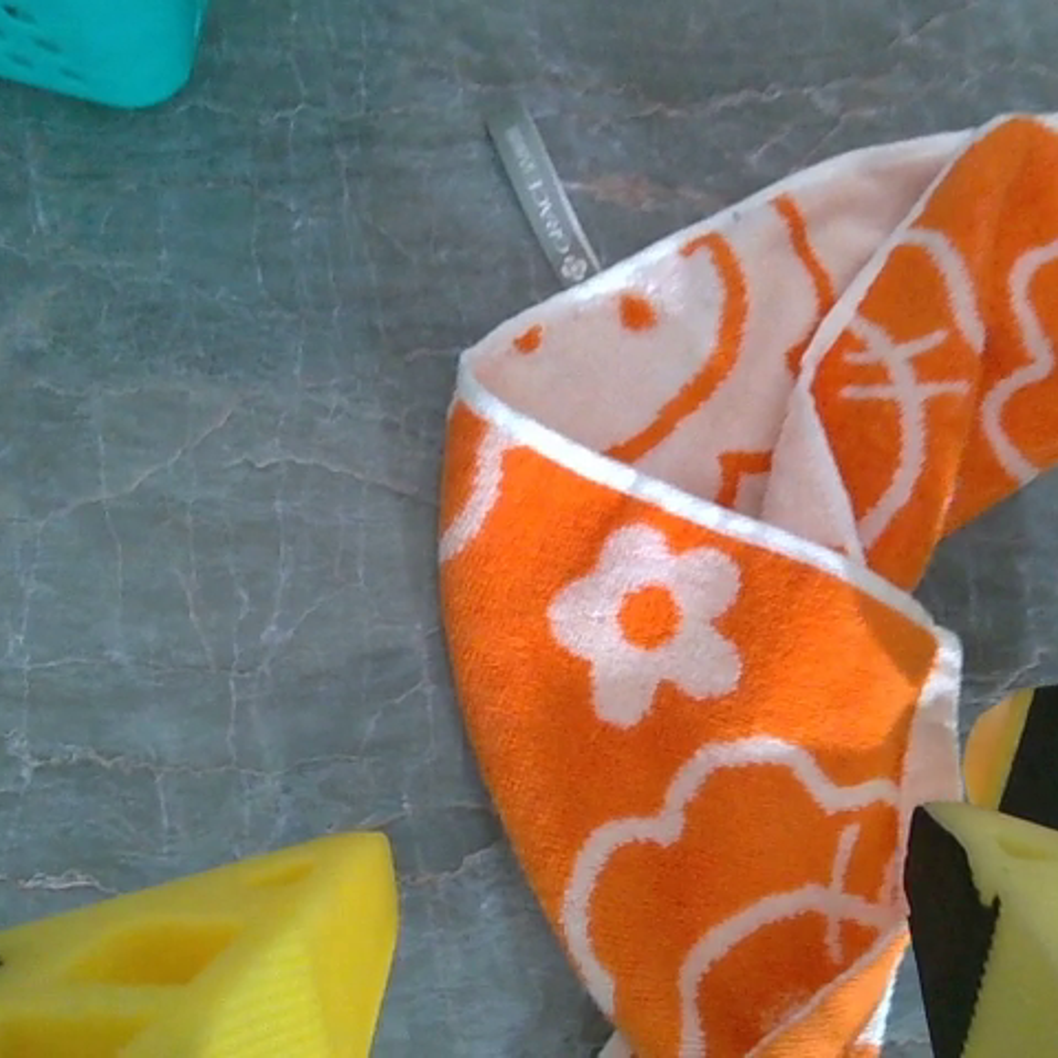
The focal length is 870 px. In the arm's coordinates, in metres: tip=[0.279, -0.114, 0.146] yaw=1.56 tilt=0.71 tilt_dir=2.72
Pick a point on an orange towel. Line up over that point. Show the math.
Orange towel: pixel (719, 450)
Where the gripper would land: (488, 770)
Gap right in the picture ≈ 0.065 m
Gap up in the picture ≈ 0.087 m
Picture right, in the arm's axes = (cos(yaw), sin(yaw)) = (cos(1.56), sin(1.56)) = (0.011, 1.000)
Picture up, in the arm's axes = (-sin(yaw), cos(yaw)) = (-1.000, 0.011)
Move = gap right × picture right + gap up × picture up = 0.065 × (0.011, 1.000) + 0.087 × (-1.000, 0.011) = (-0.086, 0.066) m
Goal = tip + move = (0.279, -0.114) + (-0.086, 0.066) = (0.193, -0.048) m
Length of the move = √((-0.086)² + 0.066²) = 0.108 m
Already lined up (within 0.02 m)? 0.108 ≥ 0.02, so no
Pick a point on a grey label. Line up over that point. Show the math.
Grey label: pixel (519, 142)
Where the gripper would land: (488, 770)
Gap right in the picture ≈ 0.006 m
Gap up in the picture ≈ 0.178 m
Picture right, in the arm's axes = (cos(yaw), sin(yaw)) = (cos(1.56), sin(1.56)) = (0.011, 1.000)
Picture up, in the arm's axes = (-sin(yaw), cos(yaw)) = (-1.000, 0.011)
Move = gap right × picture right + gap up × picture up = 0.006 × (0.011, 1.000) + 0.178 × (-1.000, 0.011) = (-0.178, 0.008) m
Goal = tip + move = (0.279, -0.114) + (-0.178, 0.008) = (0.101, -0.106) m
Length of the move = √((-0.178)² + 0.008²) = 0.178 m
Already lined up (within 0.02 m)? 0.178 ≥ 0.02, so no
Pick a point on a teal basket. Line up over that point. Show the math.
Teal basket: pixel (122, 54)
Where the gripper would land: (488, 770)
Gap right in the picture ≈ -0.089 m
Gap up in the picture ≈ 0.162 m
Picture right, in the arm's axes = (cos(yaw), sin(yaw)) = (cos(1.56), sin(1.56)) = (0.011, 1.000)
Picture up, in the arm's axes = (-sin(yaw), cos(yaw)) = (-1.000, 0.011)
Move = gap right × picture right + gap up × picture up = -0.089 × (0.011, 1.000) + 0.162 × (-1.000, 0.011) = (-0.163, -0.087) m
Goal = tip + move = (0.279, -0.114) + (-0.163, -0.087) = (0.116, -0.201) m
Length of the move = √((-0.163)² + (-0.087)²) = 0.185 m
Already lined up (within 0.02 m)? 0.185 ≥ 0.02, so no
